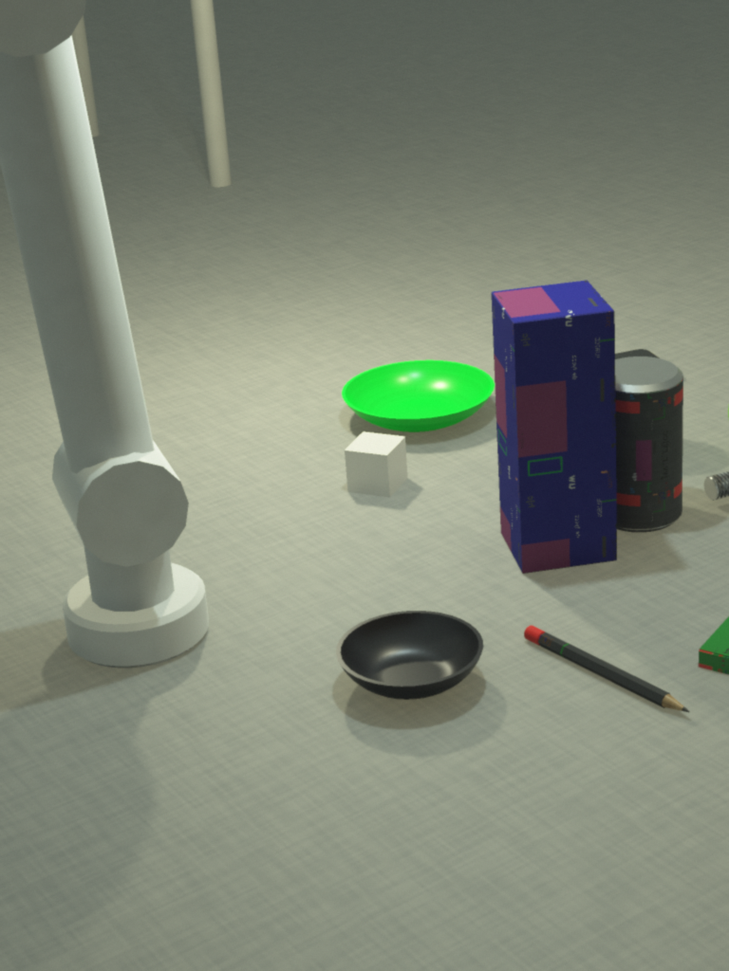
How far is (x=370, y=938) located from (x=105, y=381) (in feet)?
1.347

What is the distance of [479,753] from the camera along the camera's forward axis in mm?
1120

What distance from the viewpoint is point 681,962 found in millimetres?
934

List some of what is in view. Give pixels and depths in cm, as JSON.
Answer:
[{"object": "box", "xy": [555, 425], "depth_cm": 128.1}]

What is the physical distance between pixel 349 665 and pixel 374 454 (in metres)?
0.292

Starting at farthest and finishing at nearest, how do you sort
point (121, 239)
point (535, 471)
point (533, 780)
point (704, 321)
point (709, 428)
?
1. point (121, 239)
2. point (704, 321)
3. point (709, 428)
4. point (535, 471)
5. point (533, 780)

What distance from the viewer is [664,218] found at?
208.5 cm

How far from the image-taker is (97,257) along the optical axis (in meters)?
1.141

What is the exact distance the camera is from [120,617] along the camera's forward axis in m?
1.237

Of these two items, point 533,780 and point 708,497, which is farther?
point 708,497

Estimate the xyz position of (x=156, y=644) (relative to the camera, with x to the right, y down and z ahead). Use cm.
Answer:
(-14.3, 10.9, 123.6)

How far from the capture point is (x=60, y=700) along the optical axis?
1.211 metres

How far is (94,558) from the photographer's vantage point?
4.049 feet

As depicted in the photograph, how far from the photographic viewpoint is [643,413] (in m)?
1.328

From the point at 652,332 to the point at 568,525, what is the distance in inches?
19.45

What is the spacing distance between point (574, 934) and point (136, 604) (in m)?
0.422

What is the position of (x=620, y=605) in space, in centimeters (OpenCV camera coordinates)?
(18.2, 8.5, 127.6)

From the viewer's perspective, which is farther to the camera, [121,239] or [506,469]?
[121,239]
